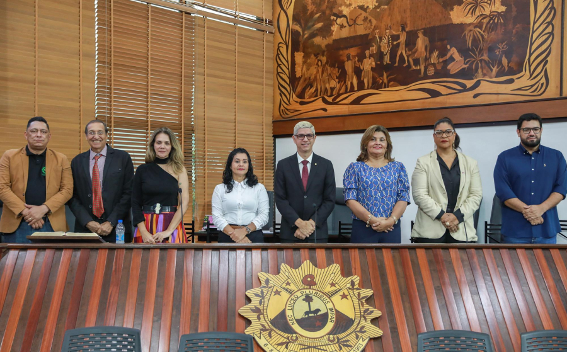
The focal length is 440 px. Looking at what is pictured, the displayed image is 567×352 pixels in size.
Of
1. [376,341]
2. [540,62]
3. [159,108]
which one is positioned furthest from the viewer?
[159,108]

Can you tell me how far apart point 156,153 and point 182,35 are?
249 centimetres

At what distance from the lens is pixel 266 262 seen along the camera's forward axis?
2.30 metres

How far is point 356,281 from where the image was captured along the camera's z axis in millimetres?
2254

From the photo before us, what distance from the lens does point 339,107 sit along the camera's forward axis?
536 centimetres

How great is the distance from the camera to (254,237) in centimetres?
303

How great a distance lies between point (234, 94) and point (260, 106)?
0.39 metres

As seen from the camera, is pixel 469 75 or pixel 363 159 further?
pixel 469 75

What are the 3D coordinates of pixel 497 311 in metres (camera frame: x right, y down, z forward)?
(1.08, 0.68, 2.24)

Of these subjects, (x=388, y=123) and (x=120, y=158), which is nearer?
(x=120, y=158)

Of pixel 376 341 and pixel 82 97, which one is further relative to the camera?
pixel 82 97

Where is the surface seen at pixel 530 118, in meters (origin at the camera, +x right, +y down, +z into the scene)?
(1.78, -0.42, 3.19)

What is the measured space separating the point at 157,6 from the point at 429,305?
4328mm

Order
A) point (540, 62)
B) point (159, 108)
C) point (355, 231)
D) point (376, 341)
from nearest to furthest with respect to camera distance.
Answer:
1. point (376, 341)
2. point (355, 231)
3. point (540, 62)
4. point (159, 108)

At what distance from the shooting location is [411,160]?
493 centimetres

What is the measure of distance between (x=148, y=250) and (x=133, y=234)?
2.92 ft

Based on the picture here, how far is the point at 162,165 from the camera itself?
3189 millimetres

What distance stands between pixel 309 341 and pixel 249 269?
1.53ft

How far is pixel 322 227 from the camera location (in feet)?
10.2

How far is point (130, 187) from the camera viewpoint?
3.40 meters

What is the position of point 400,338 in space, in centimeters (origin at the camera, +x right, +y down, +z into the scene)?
(56, 77, 211)

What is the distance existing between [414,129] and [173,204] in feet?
9.57

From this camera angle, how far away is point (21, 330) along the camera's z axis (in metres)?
2.00
